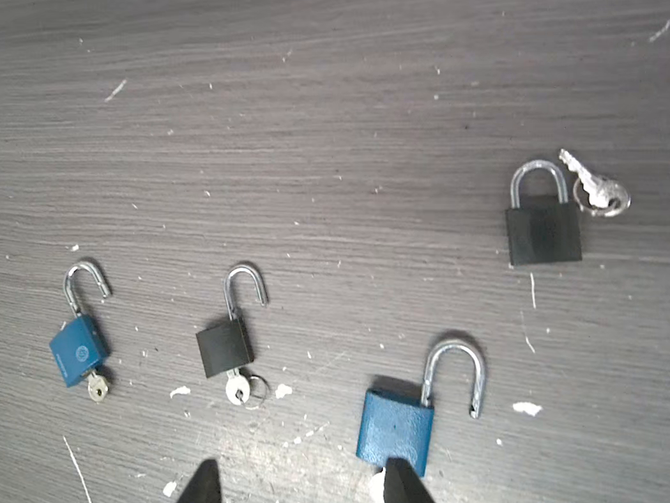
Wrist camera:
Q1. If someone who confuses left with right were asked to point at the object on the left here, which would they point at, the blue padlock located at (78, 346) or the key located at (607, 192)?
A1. The key.

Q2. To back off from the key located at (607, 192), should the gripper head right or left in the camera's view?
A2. Left.

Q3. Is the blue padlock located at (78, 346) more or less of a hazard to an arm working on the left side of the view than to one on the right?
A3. More.

